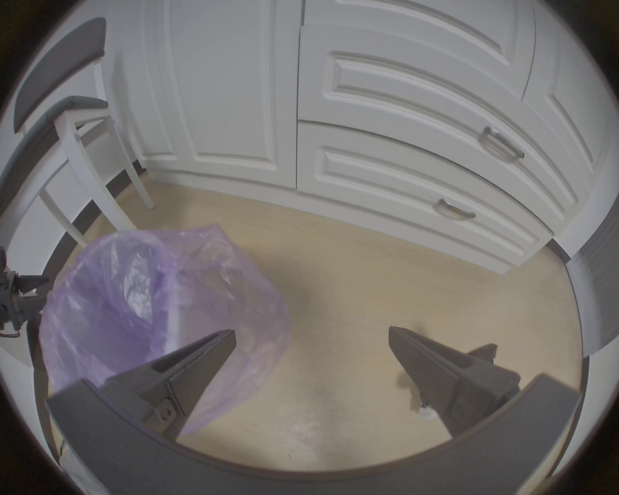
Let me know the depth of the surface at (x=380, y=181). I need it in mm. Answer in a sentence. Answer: The distance between the camera and the surface at (x=380, y=181) comes out to 340 millimeters.
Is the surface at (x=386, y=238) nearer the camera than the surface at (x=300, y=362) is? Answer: no
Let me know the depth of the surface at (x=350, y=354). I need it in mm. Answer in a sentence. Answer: The estimated depth of the surface at (x=350, y=354) from the camera is 284 millimeters.
